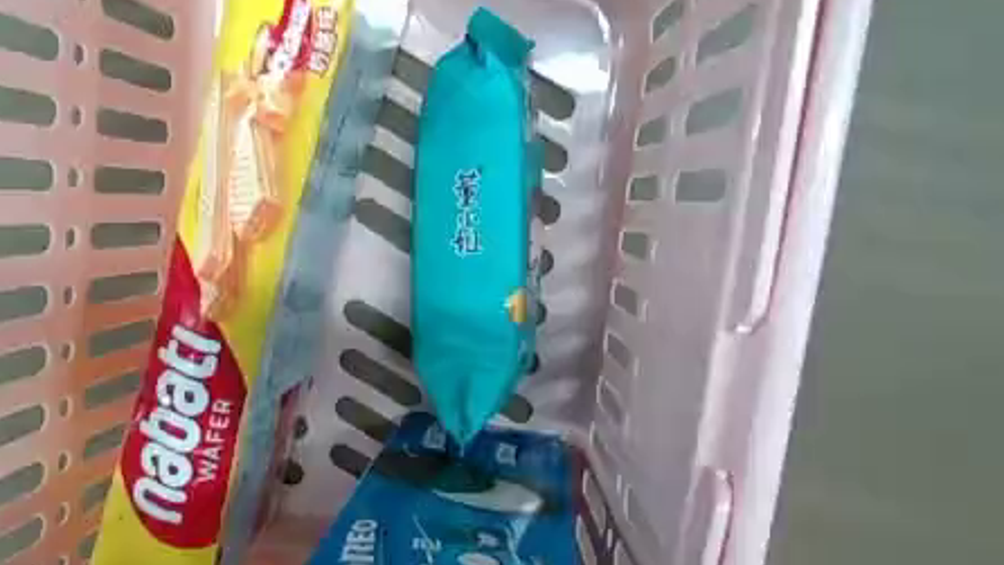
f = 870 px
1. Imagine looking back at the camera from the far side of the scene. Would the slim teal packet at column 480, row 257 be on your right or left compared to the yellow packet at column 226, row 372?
left
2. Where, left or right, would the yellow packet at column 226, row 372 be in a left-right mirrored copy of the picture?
right
